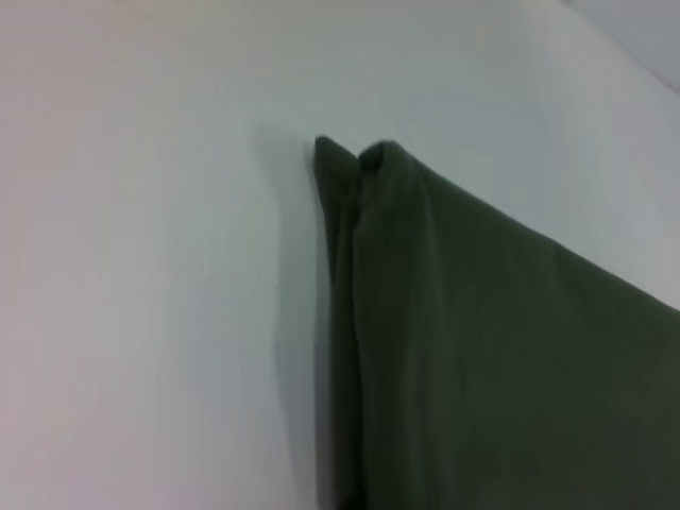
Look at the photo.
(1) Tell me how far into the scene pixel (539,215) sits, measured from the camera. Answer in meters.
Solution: 0.436 m
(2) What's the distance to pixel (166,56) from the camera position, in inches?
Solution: 11.4 in
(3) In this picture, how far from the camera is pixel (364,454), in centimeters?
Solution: 23.1 cm
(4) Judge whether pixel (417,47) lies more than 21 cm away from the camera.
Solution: yes
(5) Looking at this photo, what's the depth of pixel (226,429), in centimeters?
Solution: 20.2 cm
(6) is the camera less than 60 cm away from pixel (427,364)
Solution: yes
